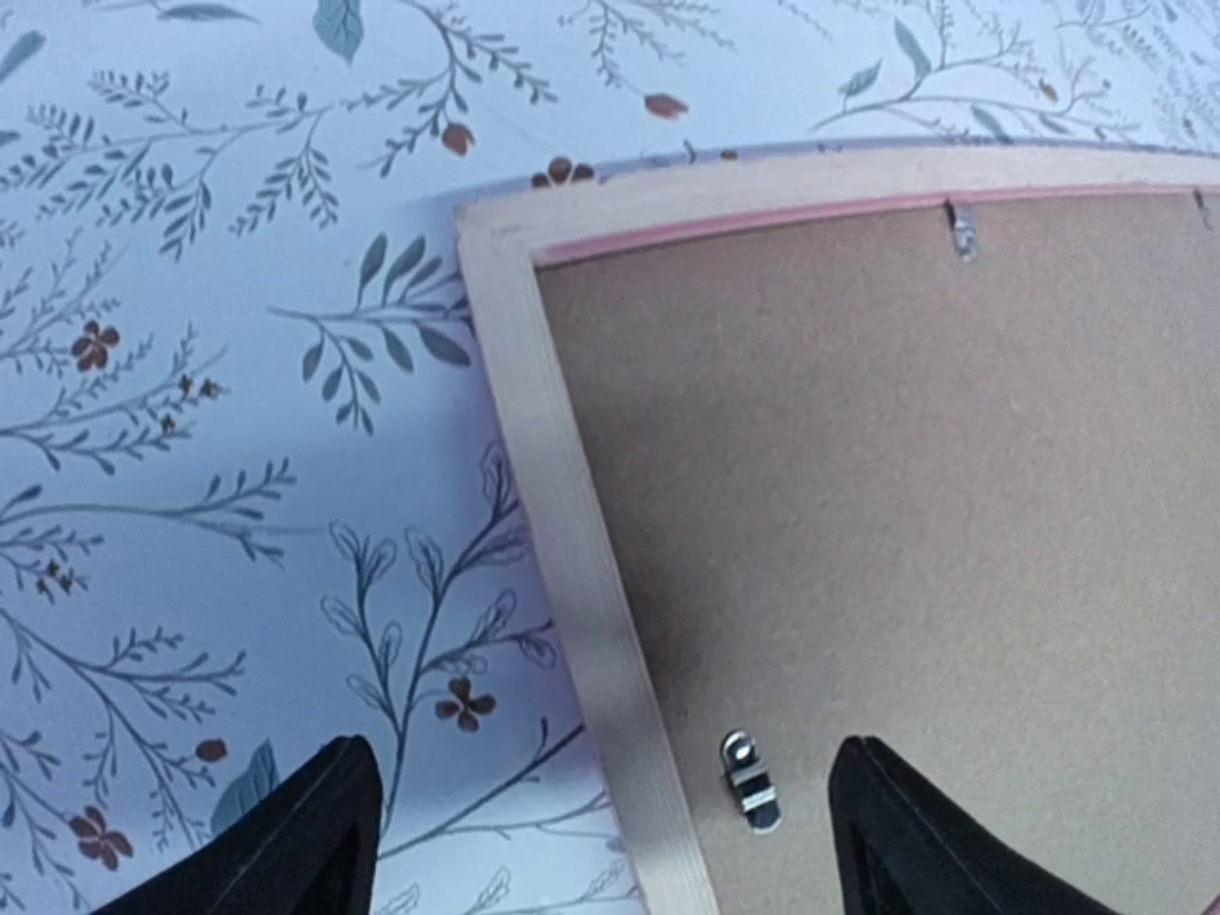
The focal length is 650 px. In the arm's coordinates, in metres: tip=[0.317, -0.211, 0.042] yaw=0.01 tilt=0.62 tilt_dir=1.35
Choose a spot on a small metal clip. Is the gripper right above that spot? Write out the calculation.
Small metal clip: at (750, 782)
Going straight down, the gripper lands at: (587, 736)
Error right in the image: about 0.035 m
Error up in the image: about -0.014 m
Image right, in the arm's axes = (cos(yaw), sin(yaw)) = (cos(0.01), sin(0.01)) = (1.000, 0.010)
Image up, in the arm's axes = (-sin(yaw), cos(yaw)) = (-0.010, 1.000)
Move = error right * image right + error up * image up = 0.035 * (1.000, 0.010) + (-0.014) * (-0.010, 1.000) = (0.035, -0.014) m
Target = tip + move = (0.317, -0.211) + (0.035, -0.014) = (0.352, -0.225) m
Length of the move = sqrt(0.035^2 + (-0.014)^2) = 0.038 m
Lined up (within 0.02 m)? 0.038 >= 0.02, so no
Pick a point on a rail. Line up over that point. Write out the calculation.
Rail: at (572, 553)
Going straight down, the gripper lands at: (587, 736)
Error right in the image: about -0.003 m
Error up in the image: about 0.036 m
Image right, in the arm's axes = (cos(yaw), sin(yaw)) = (cos(0.01), sin(0.01)) = (1.000, 0.010)
Image up, in the arm's axes = (-sin(yaw), cos(yaw)) = (-0.010, 1.000)
Move = error right * image right + error up * image up = -0.003 * (1.000, 0.010) + 0.036 * (-0.010, 1.000) = (-0.003, 0.036) m
Target = tip + move = (0.317, -0.211) + (-0.003, 0.036) = (0.314, -0.175) m
Length of the move = sqrt((-0.003)^2 + 0.036^2) = 0.036 m
Already lined up (within 0.02 m)? 0.036 >= 0.02, so no
